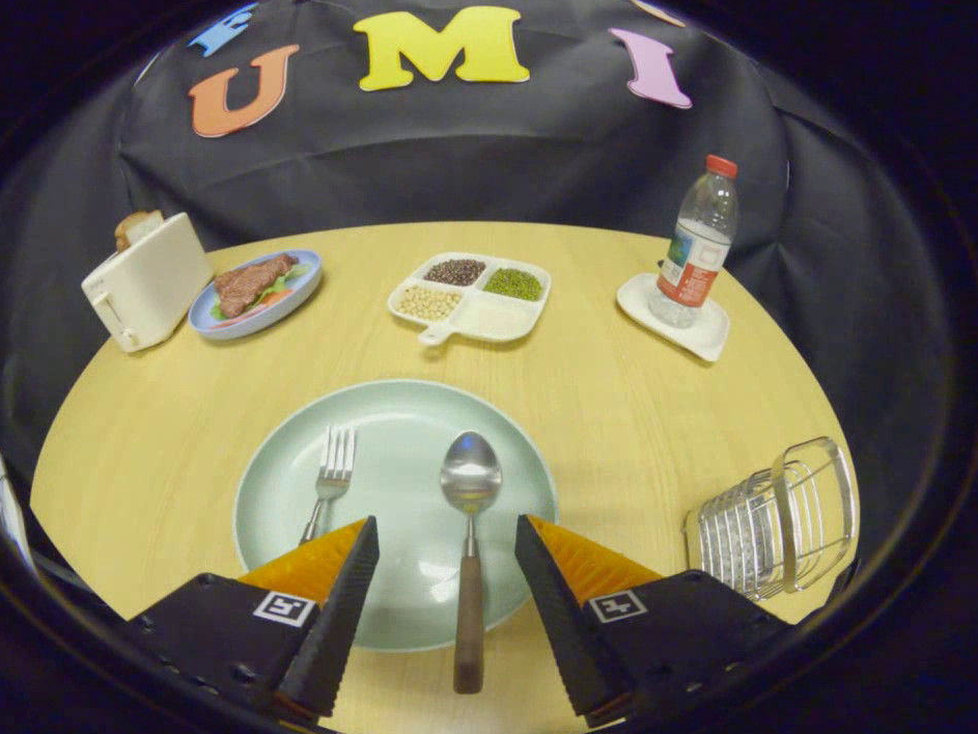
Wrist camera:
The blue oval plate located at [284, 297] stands 0.03 m high.
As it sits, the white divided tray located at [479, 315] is 0.02 m tall.
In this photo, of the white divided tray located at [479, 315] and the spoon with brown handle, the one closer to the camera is the spoon with brown handle.
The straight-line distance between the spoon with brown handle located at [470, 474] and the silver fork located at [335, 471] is 0.09 m.
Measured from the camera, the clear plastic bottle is 0.24 m away.
